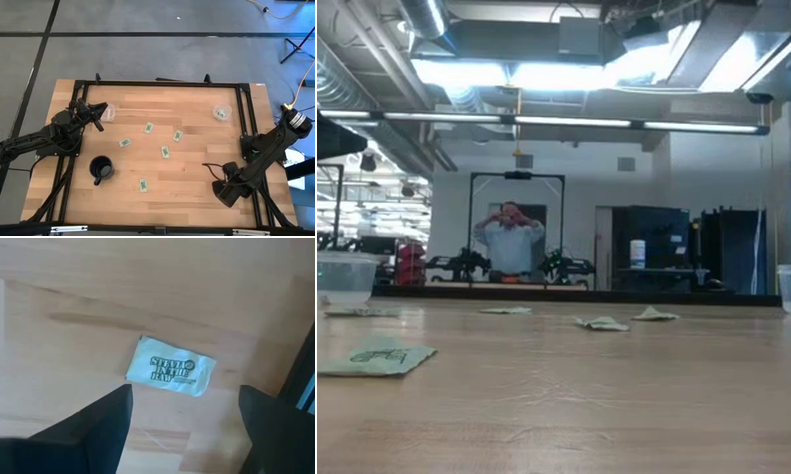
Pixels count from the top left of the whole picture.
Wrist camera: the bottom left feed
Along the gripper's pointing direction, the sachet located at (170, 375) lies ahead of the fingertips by 1.6 in.
